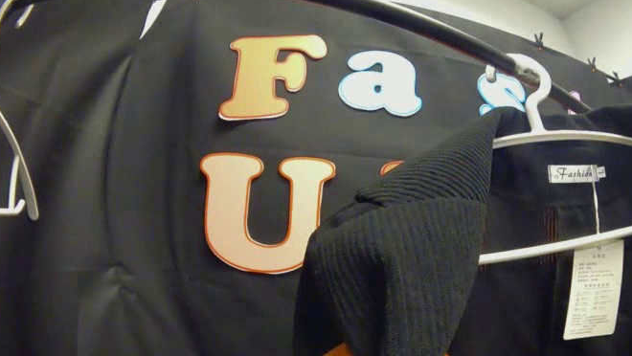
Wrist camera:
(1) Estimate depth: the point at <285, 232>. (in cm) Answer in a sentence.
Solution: It's roughly 74.3 cm from the lens.
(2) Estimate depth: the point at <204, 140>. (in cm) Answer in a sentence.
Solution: It's roughly 78.0 cm from the lens.
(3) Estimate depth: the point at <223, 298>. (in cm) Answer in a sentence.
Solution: It's roughly 70.2 cm from the lens.
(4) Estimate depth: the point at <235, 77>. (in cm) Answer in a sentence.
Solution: It's roughly 81.2 cm from the lens.
